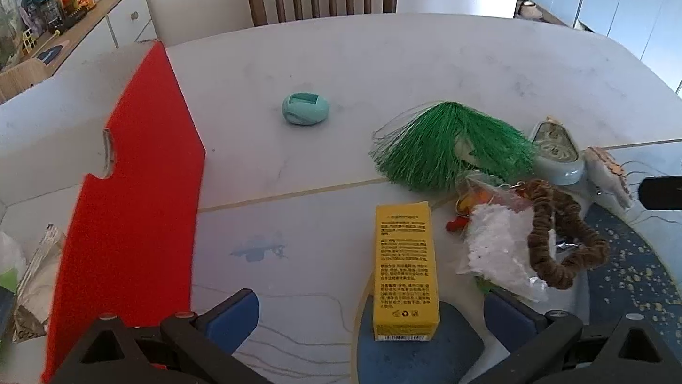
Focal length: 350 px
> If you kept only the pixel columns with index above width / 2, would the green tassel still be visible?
yes
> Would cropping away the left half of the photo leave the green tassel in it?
yes
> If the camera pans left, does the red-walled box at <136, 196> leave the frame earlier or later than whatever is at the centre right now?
later
